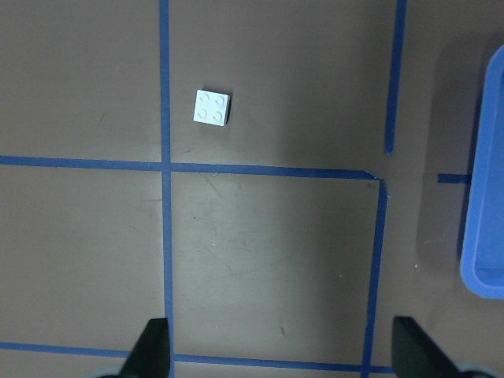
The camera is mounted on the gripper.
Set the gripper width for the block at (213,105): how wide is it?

1.3 inches

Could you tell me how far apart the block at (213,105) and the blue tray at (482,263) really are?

12.9 inches

